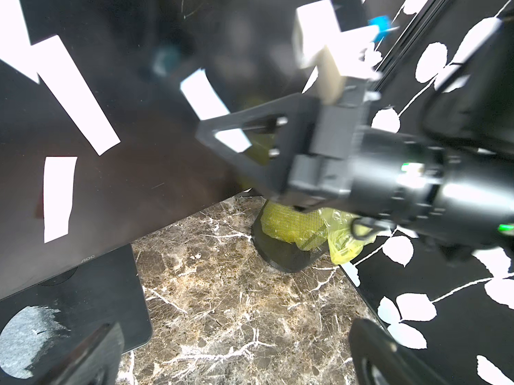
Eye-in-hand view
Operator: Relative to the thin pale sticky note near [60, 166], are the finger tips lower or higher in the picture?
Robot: lower
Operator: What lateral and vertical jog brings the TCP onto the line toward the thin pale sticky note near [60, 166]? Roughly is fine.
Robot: left: 5 inches; up: 1 inch
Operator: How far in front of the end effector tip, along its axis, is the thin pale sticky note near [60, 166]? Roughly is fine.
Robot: about 4 inches
